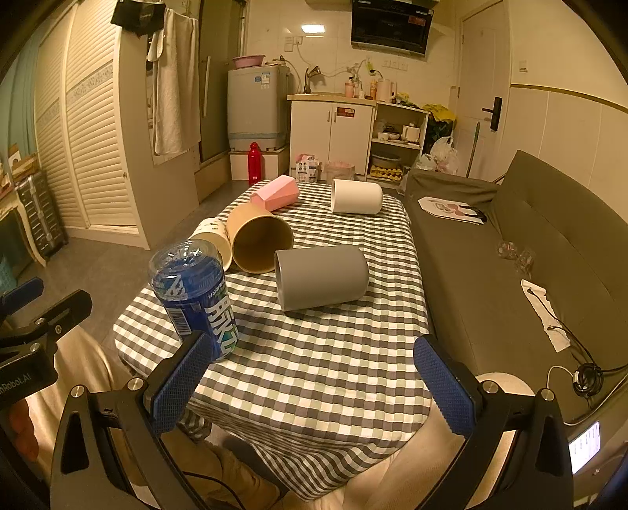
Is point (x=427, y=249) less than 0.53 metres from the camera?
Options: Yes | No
No
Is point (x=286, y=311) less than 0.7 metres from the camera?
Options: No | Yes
Yes
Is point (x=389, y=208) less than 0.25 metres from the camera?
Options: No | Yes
No
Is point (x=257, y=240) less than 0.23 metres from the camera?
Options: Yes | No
No
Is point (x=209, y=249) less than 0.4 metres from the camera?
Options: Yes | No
Yes
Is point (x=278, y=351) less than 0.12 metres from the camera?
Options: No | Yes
No
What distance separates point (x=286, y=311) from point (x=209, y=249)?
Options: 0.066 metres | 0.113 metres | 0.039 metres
0.113 metres
